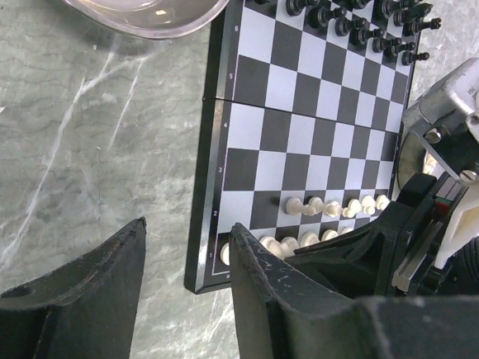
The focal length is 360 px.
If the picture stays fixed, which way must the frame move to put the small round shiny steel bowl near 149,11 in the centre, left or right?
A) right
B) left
B
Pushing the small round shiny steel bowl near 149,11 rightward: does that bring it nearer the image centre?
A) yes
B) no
A
